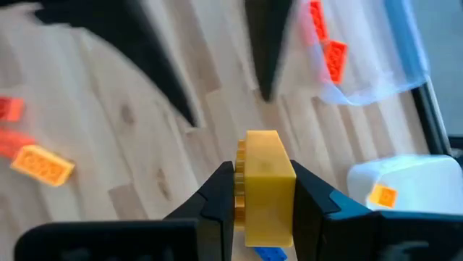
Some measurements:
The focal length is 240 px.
will need to grip the block at column 36, row 162, how wide is it
Reply in plain English.
Answer: The block at column 36, row 162 is roughly 4.0 cm across.
Estimate how far from the lens the block at column 36, row 162 is. Reply in plain English.
Answer: Measured from the camera, the block at column 36, row 162 is 33.0 cm away.
